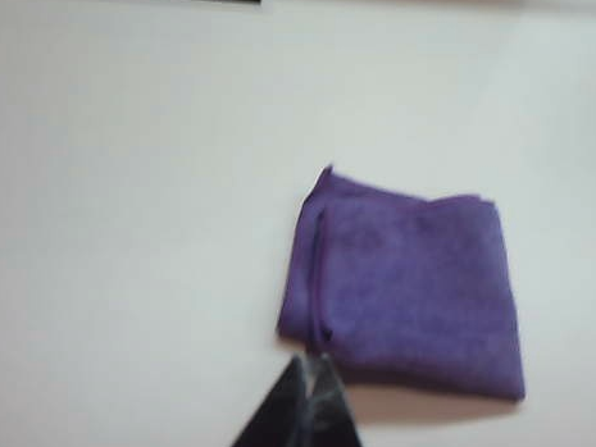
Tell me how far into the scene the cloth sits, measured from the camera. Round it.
around 0.40 m

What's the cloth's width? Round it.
around 0.16 m

